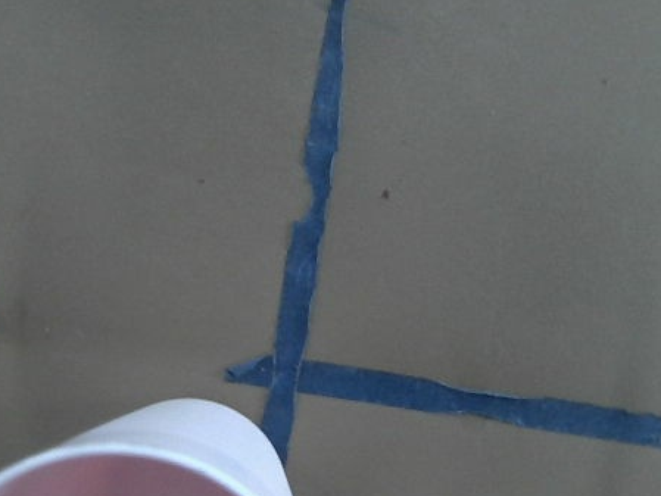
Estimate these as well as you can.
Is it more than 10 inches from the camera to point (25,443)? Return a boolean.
False

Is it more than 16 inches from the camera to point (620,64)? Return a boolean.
False

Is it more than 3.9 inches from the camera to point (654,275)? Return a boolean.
True

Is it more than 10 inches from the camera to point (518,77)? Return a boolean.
False

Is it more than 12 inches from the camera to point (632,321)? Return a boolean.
False

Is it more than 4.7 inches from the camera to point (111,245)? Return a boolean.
True

